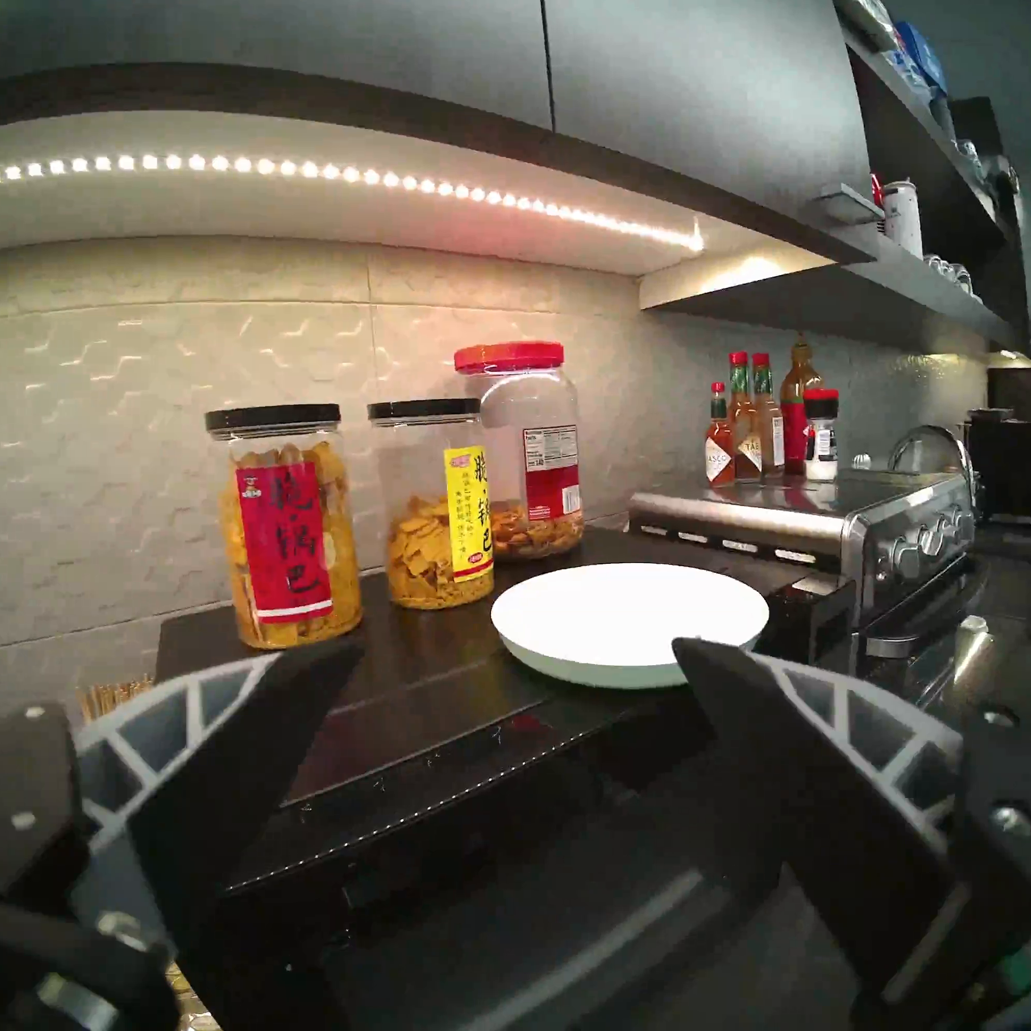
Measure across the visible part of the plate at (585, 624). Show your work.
Real span ≈ 16.5 cm
Edges: (494, 625), (764, 625)
Span in the image = 764 - 494 = 270 px
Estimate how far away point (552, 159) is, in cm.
28.3
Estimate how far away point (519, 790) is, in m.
0.22
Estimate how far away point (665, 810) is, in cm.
29.0
